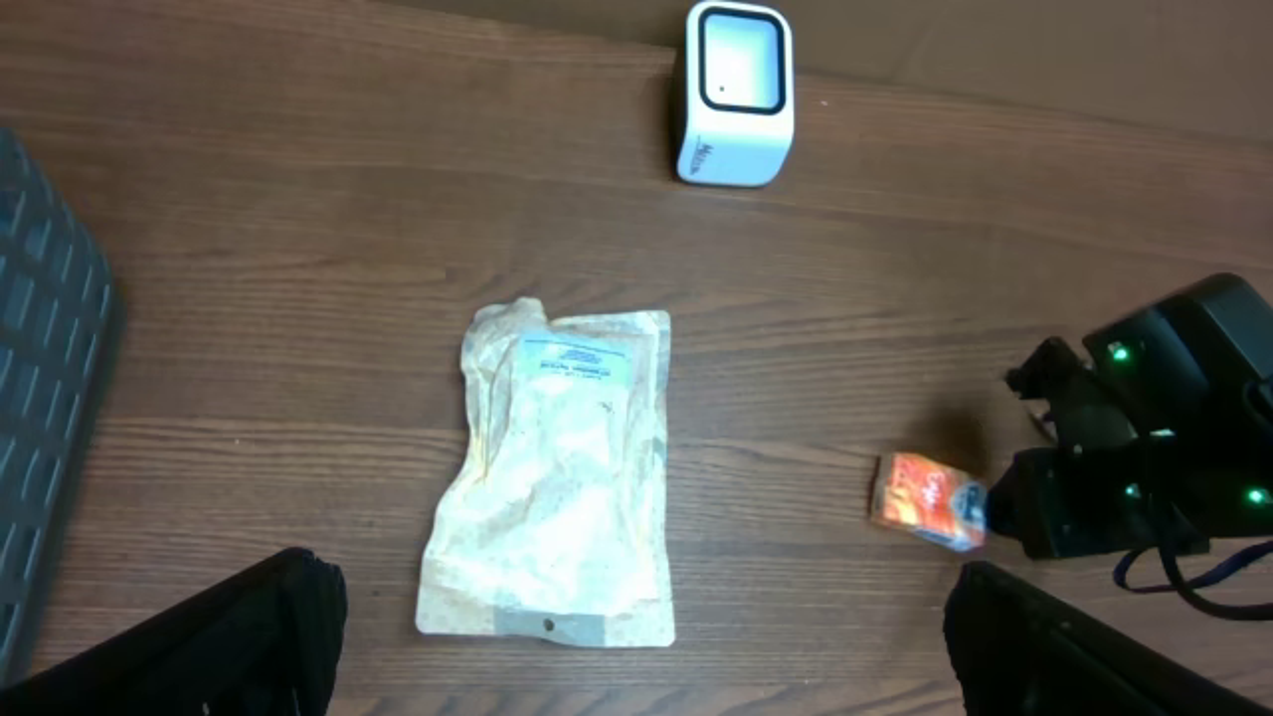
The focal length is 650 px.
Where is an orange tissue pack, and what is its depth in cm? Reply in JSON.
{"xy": [929, 500], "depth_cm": 46.9}
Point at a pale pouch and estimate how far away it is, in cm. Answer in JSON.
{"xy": [545, 553], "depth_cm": 39.4}
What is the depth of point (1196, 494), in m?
0.324
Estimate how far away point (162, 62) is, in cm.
49.1
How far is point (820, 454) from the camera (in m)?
0.485
